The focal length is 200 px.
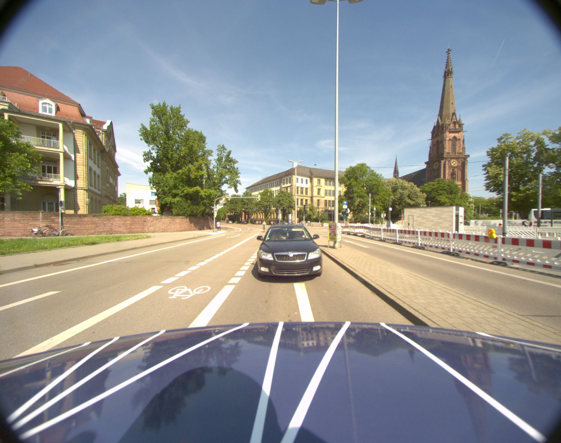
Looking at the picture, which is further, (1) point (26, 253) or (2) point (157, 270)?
(1) point (26, 253)

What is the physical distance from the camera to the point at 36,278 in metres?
6.35

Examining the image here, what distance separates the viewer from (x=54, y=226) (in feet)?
61.3

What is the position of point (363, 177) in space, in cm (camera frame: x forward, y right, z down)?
(6263, 2591, -1455)

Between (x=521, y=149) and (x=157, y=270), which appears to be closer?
(x=157, y=270)

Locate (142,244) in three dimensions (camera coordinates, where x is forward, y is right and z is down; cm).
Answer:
(1453, -1029, 150)

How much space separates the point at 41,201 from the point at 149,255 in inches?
1186

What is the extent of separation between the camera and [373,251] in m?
10.7

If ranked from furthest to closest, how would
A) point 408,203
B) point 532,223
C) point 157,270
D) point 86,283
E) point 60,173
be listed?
point 408,203, point 60,173, point 532,223, point 157,270, point 86,283

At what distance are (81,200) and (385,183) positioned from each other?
248 feet

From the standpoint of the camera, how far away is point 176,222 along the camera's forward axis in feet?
92.7

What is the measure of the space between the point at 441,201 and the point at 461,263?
83.3 meters

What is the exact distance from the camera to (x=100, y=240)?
15.1 m

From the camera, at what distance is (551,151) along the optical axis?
38.0 meters

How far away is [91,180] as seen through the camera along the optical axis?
105 ft

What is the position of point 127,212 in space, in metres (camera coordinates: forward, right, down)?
(23.01, -18.01, -1.33)

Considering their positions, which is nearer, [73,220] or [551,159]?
[73,220]

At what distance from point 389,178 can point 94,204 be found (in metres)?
78.0

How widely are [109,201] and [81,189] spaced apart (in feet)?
48.8

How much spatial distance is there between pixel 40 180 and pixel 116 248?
1071 inches

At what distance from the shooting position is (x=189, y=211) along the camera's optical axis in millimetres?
29699

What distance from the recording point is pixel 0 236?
16.7m

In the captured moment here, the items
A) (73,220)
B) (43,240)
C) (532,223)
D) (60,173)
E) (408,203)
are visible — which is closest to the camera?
(43,240)
